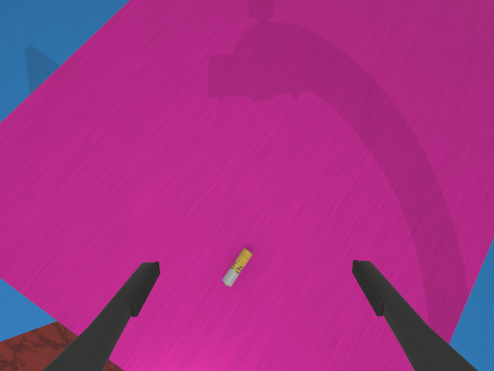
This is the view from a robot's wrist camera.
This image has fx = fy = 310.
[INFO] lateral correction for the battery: left
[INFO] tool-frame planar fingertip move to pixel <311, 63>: right by 9.2 centimeters, then up by 13.1 centimeters
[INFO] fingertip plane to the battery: 22.3 centimeters
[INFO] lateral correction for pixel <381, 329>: right
